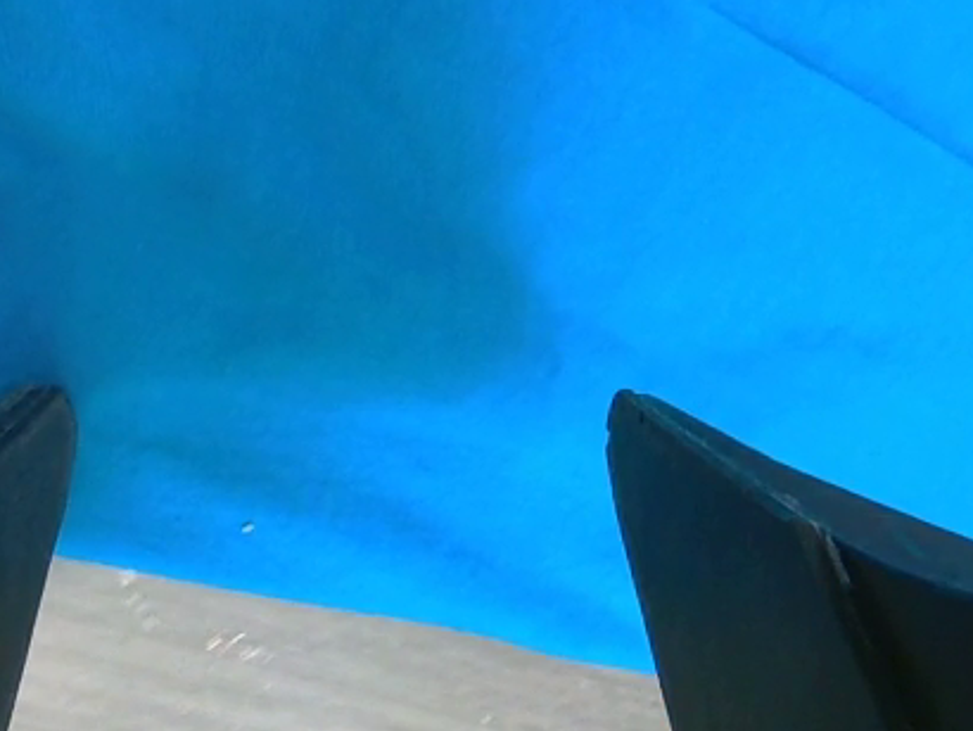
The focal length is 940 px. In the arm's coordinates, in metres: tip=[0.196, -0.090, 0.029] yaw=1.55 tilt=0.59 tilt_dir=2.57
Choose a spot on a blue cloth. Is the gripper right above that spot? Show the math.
Blue cloth: at (342, 98)
Spot straight below the gripper: (305, 367)
Gap right in the image ~ 0.007 m
Gap up in the image ~ 0.047 m
Image right, in the arm's axes = (cos(yaw), sin(yaw)) = (cos(1.55), sin(1.55)) = (0.021, 1.000)
Image up, in the arm's axes = (-sin(yaw), cos(yaw)) = (-1.000, 0.021)
Move = gap right * image right + gap up * image up = 0.007 * (0.021, 1.000) + 0.047 * (-1.000, 0.021) = (-0.047, 0.008) m
Target = tip + move = (0.196, -0.090) + (-0.047, 0.008) = (0.149, -0.082) m
Distance to move = sqrt((-0.047)**2 + 0.008**2) = 0.048 m
Lined up (within 0.02 m)? 0.048 >= 0.02, so no
